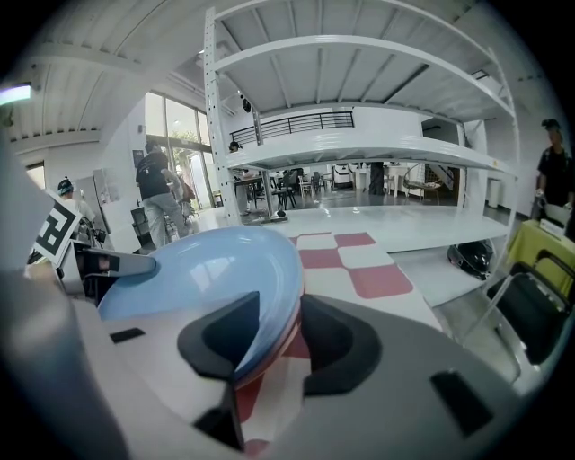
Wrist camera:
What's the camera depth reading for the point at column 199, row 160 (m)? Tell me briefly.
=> The depth is 4.48 m.
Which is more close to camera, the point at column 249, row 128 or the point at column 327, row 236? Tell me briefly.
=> the point at column 327, row 236
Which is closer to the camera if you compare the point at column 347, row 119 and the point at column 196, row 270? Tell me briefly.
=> That would be the point at column 196, row 270.
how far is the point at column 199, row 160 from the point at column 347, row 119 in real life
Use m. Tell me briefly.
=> The distance is about 6.39 m.
